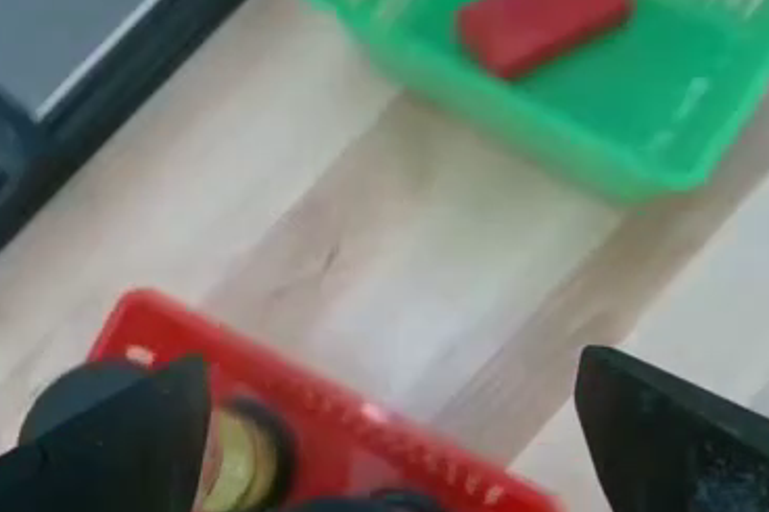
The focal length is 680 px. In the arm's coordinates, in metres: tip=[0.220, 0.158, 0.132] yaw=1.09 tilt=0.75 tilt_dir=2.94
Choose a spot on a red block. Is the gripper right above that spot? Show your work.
Red block: pixel (567, 3)
Spot straight below the gripper: (473, 454)
Gap right in the picture ≈ 0.051 m
Gap up in the picture ≈ 0.169 m
Picture right, in the arm's axes = (cos(yaw), sin(yaw)) = (cos(1.09), sin(1.09)) = (0.462, 0.887)
Picture up, in the arm's axes = (-sin(yaw), cos(yaw)) = (-0.887, 0.462)
Move = gap right × picture right + gap up × picture up = 0.051 × (0.462, 0.887) + 0.169 × (-0.887, 0.462) = (-0.126, 0.123) m
Goal = tip + move = (0.220, 0.158) + (-0.126, 0.123) = (0.094, 0.281) m
Distance to move = √((-0.126)² + 0.123²) = 0.176 m
Lined up (within 0.02 m)? 0.176 ≥ 0.02, so no
